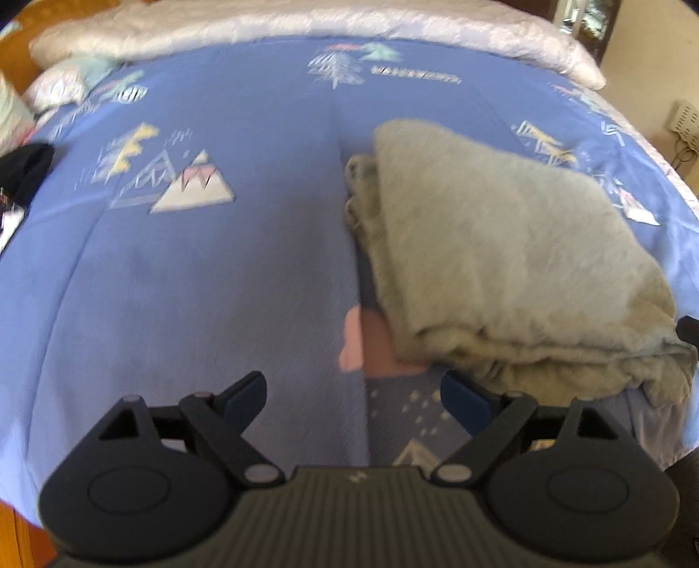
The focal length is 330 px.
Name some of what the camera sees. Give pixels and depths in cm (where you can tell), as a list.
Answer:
- blue patterned bedsheet [196, 271]: 21.5 cm
- grey-beige fleecy pants [502, 244]: 16.4 cm
- pale pink quilt [261, 26]

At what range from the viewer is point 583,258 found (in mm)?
186

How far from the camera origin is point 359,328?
18.8 centimetres

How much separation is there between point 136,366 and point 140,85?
0.635 metres

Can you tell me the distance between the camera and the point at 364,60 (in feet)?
1.657

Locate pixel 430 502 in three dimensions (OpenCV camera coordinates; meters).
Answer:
(0.013, 0.037, 0.051)

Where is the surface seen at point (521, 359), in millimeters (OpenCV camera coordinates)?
(86, 30, 154)

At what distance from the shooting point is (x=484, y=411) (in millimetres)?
103

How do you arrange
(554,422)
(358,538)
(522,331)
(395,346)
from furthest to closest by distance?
(395,346)
(522,331)
(554,422)
(358,538)

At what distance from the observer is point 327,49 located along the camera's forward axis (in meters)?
0.542

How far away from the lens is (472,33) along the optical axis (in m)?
0.606

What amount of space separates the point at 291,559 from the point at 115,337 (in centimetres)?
21.1

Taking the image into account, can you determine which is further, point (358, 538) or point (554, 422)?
point (554, 422)

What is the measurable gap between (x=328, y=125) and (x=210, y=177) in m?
0.152

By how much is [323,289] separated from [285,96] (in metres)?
0.340

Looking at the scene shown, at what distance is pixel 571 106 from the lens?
52.7cm

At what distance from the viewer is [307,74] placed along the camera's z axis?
1.454 feet

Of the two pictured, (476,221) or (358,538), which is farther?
(476,221)
